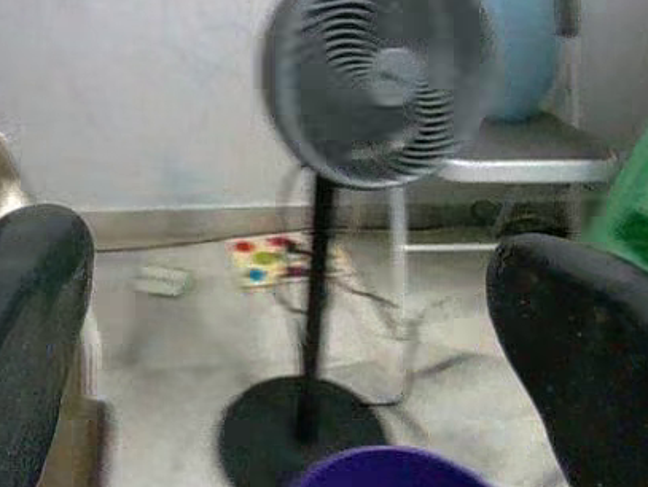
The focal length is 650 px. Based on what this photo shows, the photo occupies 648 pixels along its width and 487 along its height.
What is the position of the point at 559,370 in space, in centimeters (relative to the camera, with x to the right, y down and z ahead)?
(3.0, 1.6, 8.8)

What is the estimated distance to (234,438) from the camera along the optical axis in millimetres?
1025

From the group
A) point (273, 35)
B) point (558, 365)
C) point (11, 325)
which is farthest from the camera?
point (273, 35)

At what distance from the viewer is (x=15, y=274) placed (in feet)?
0.233

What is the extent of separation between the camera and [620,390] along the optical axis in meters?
0.075

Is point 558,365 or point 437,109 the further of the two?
point 437,109

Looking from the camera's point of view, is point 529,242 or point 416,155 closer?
point 529,242

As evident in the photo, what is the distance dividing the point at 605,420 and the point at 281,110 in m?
0.604

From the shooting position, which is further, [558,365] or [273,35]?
[273,35]

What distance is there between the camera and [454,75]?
721 mm

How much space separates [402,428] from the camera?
111.6 cm

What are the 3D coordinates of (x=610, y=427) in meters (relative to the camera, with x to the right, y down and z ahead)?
(0.032, 0.021, 0.078)

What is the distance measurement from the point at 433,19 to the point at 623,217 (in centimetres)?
68.4

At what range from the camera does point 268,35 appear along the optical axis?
677 mm

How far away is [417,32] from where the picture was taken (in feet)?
2.233

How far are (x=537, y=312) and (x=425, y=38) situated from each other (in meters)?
0.639

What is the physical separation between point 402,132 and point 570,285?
2.145 ft

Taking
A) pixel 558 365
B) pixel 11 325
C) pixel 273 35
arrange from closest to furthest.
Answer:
pixel 11 325, pixel 558 365, pixel 273 35

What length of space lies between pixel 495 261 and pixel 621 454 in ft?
0.122

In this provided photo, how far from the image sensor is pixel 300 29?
63.3 centimetres

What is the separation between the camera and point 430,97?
0.715 metres

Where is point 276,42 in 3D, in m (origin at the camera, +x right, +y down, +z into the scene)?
(-0.048, -0.203, 0.642)
